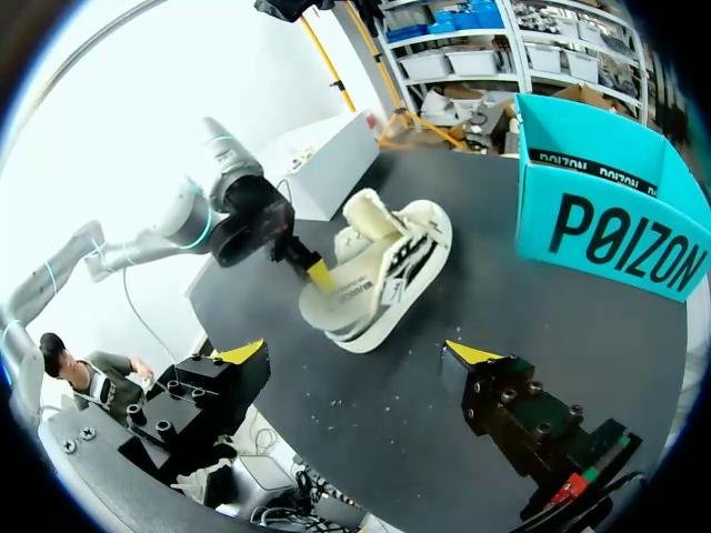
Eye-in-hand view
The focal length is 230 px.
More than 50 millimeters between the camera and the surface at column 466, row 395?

yep

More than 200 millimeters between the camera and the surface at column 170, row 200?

yep

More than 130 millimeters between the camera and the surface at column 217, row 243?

yep

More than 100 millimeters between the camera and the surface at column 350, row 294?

yep

